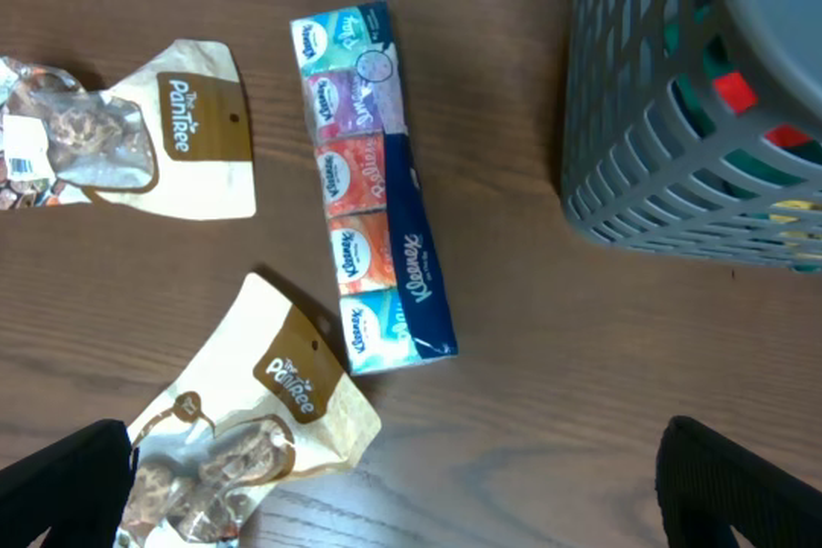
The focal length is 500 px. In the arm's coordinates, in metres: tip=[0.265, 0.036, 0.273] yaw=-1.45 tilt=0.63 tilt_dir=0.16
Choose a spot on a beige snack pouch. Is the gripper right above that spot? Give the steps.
Beige snack pouch: at (262, 420)
Where the gripper would land: (375, 385)
Error right in the picture ≈ -0.078 m
Error up in the picture ≈ -0.024 m
Picture right, in the arm's axes = (cos(yaw), sin(yaw)) = (cos(-1.45), sin(-1.45)) = (0.121, -0.993)
Picture up, in the arm's axes = (-sin(yaw), cos(yaw)) = (0.993, 0.121)
Move = error right · picture right + error up · picture up = -0.078 · (0.121, -0.993) + (-0.024) · (0.993, 0.121) = (-0.033, 0.075) m
Goal = tip + move = (0.265, 0.036) + (-0.033, 0.075) = (0.232, 0.111) m
Length of the move = √((-0.033)² + 0.075²) = 0.082 m
Lined up (within 0.02 m)? 0.082 ≥ 0.02, so no
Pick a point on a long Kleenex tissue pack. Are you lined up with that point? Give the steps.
Long Kleenex tissue pack: at (395, 306)
Where the gripper would land: (375, 385)
Error right in the picture ≈ 0.014 m
Error up in the picture ≈ 0.054 m
Picture right, in the arm's axes = (cos(yaw), sin(yaw)) = (cos(-1.45), sin(-1.45)) = (0.121, -0.993)
Picture up, in the arm's axes = (-sin(yaw), cos(yaw)) = (0.993, 0.121)
Move = error right · picture right + error up · picture up = 0.014 · (0.121, -0.993) + 0.054 · (0.993, 0.121) = (0.055, -0.007) m
Goal = tip + move = (0.265, 0.036) + (0.055, -0.007) = (0.320, 0.029) m
Length of the move = √(0.055² + (-0.007)²) = 0.055 m
Lined up (within 0.02 m)? 0.055 ≥ 0.02, so no
